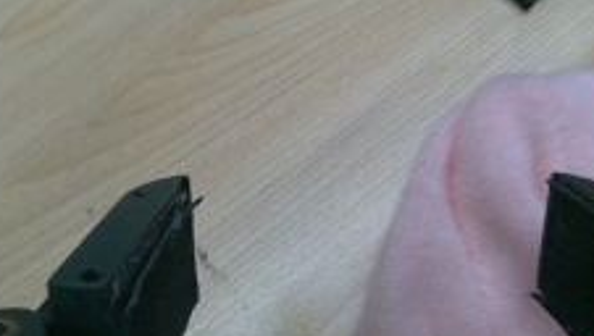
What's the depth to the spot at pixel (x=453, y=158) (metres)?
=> 0.180
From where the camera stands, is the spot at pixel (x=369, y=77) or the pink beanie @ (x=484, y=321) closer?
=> pink beanie @ (x=484, y=321)
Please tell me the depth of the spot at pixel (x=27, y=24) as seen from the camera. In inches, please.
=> 8.3
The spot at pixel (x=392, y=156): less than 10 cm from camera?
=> No
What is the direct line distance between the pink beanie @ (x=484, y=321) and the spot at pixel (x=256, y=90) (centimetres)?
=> 10.3
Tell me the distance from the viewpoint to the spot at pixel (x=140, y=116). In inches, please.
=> 7.7
